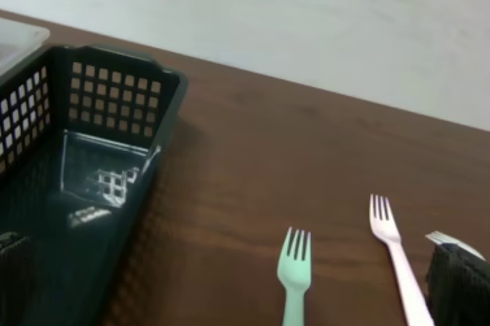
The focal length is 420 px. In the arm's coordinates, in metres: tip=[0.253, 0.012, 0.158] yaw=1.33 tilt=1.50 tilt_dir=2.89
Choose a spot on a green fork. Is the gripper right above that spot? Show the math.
Green fork: pixel (295, 288)
Going straight down, the gripper lands: below the image
Error right in the image ≈ 0.076 m
Error up in the image ≈ 0.140 m
Image right, in the arm's axes = (cos(yaw), sin(yaw)) = (cos(1.33), sin(1.33)) = (0.238, 0.971)
Image up, in the arm's axes = (-sin(yaw), cos(yaw)) = (-0.971, 0.238)
Move = error right × image right + error up × image up = 0.076 × (0.238, 0.971) + 0.140 × (-0.971, 0.238) = (-0.118, 0.107) m
Goal = tip + move = (0.253, 0.012) + (-0.118, 0.107) = (0.135, 0.119) m
Distance to move = √((-0.118)² + 0.107²) = 0.159 m
Lined up (within 0.02 m)? 0.159 ≥ 0.02, so no
